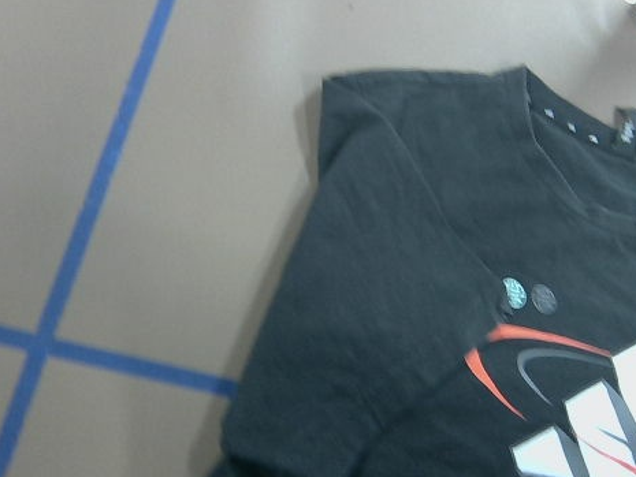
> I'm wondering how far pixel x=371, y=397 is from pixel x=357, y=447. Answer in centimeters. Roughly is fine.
3
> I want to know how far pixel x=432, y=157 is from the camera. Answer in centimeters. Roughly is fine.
41
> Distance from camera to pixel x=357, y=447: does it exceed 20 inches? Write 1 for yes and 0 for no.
0
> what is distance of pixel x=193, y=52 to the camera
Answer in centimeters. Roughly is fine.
40
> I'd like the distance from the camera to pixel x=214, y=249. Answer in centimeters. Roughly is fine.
36
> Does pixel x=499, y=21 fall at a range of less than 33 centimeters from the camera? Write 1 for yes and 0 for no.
0
